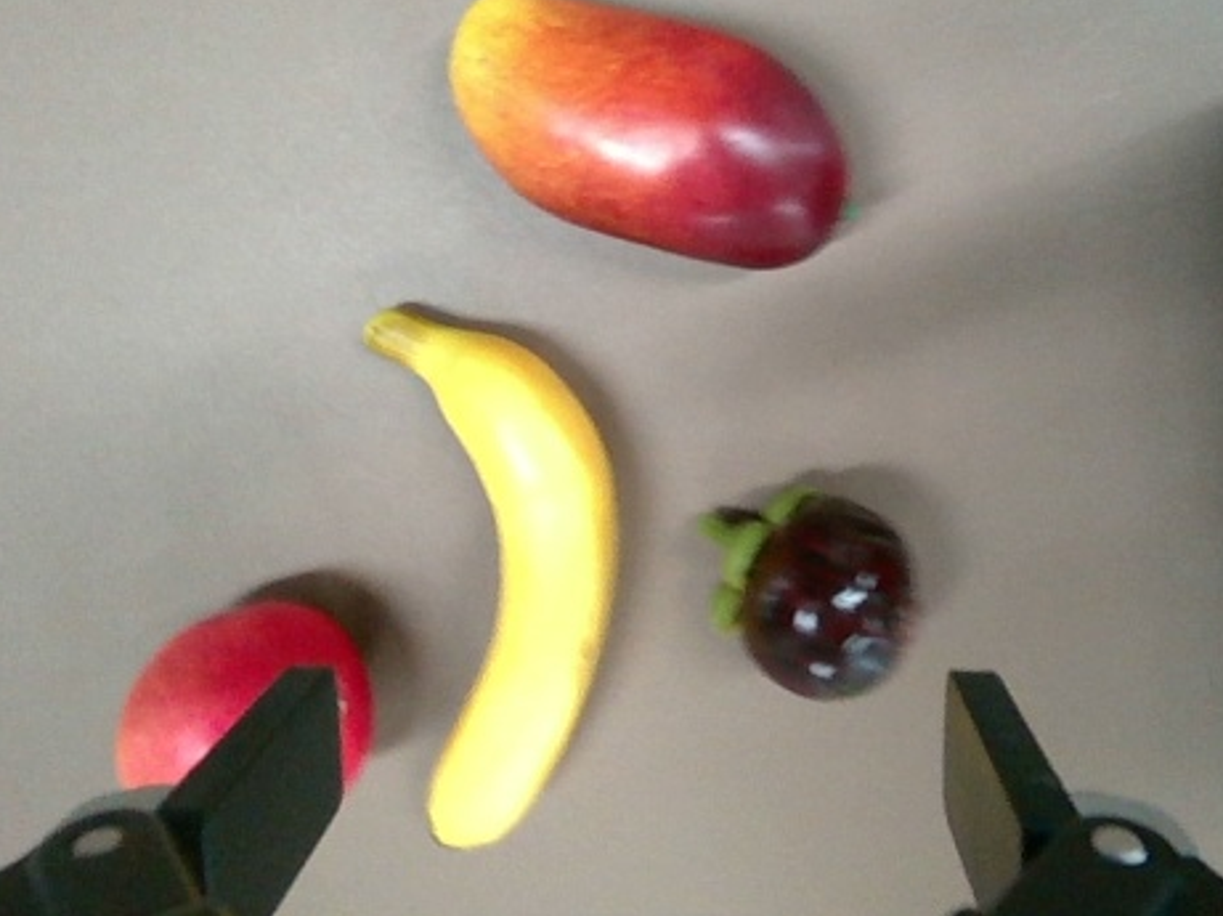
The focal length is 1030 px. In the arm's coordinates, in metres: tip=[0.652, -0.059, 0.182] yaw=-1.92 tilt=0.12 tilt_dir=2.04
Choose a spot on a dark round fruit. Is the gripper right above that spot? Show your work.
Dark round fruit: pixel (821, 596)
Going straight down, the gripper lands at: (719, 424)
Gap right in the picture ≈ 0.032 m
Gap up in the picture ≈ -0.039 m
Picture right, in the arm's axes = (cos(yaw), sin(yaw)) = (cos(-1.92), sin(-1.92)) = (-0.342, -0.940)
Picture up, in the arm's axes = (-sin(yaw), cos(yaw)) = (0.940, -0.342)
Move = gap right * picture right + gap up * picture up = 0.032 * (-0.342, -0.940) + (-0.039) * (0.940, -0.342) = (-0.048, -0.017) m
Target = tip + move = (0.652, -0.059) + (-0.048, -0.017) = (0.604, -0.076) m
Length of the move = sqrt((-0.048)^2 + (-0.017)^2) = 0.051 m
Lined up (within 0.02 m)? 0.051 >= 0.02, so no
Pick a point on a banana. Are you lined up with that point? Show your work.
Banana: pixel (521, 561)
Going straight down, the gripper lands at: (719, 424)
Gap right in the picture ≈ -0.061 m
Gap up in the picture ≈ -0.035 m
Picture right, in the arm's axes = (cos(yaw), sin(yaw)) = (cos(-1.92), sin(-1.92)) = (-0.342, -0.940)
Picture up, in the arm's axes = (-sin(yaw), cos(yaw)) = (0.940, -0.342)
Move = gap right * picture right + gap up * picture up = -0.061 * (-0.342, -0.940) + (-0.035) * (0.940, -0.342) = (-0.012, 0.069) m
Target = tip + move = (0.652, -0.059) + (-0.012, 0.069) = (0.640, 0.010) m
Length of the move = sqrt((-0.012)^2 + 0.069^2) = 0.070 m
Lined up (within 0.02 m)? 0.070 >= 0.02, so no
